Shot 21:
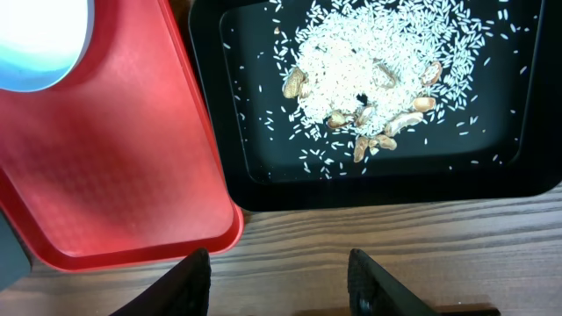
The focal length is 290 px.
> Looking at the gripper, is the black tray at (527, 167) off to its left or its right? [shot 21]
right
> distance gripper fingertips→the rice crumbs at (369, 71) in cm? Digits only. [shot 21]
19.0
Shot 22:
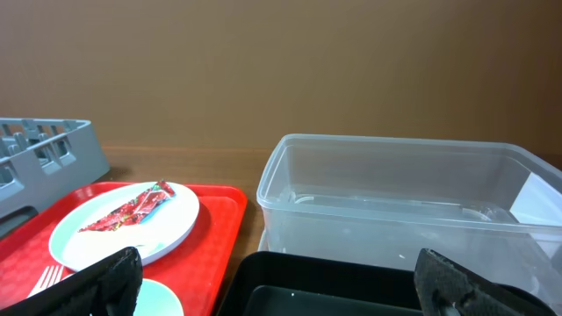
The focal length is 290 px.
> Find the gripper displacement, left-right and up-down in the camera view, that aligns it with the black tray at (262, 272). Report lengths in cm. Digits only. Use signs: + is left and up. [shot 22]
1.7, -16.3
